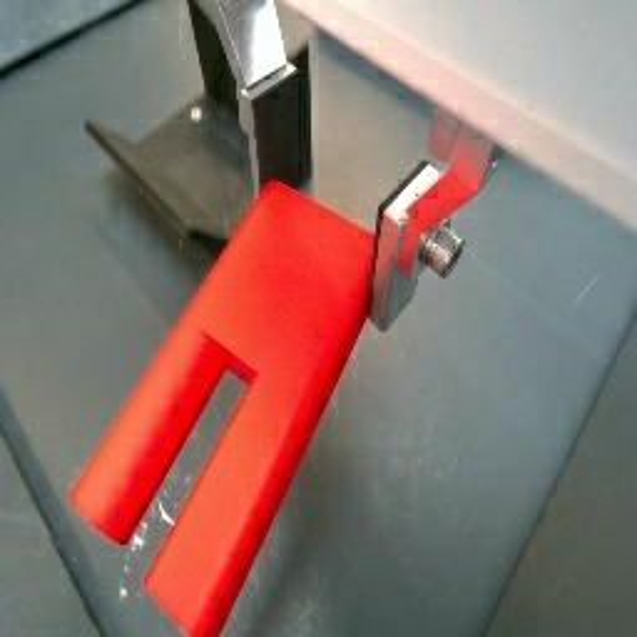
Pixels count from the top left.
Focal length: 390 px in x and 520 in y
depth difference (the surface at column 605, row 314 farther than the surface at column 394, row 566)	5.4 cm
depth difference (the surface at column 115, row 342 farther than the surface at column 359, row 304)	10.9 cm
depth difference (the surface at column 436, row 556 farther than the surface at column 364, row 307)	5.1 cm
sensor-to-surface at column 105, row 145 distance	25.7 cm
point-to-point distance the surface at column 105, row 145–the surface at column 436, row 556	27.0 cm
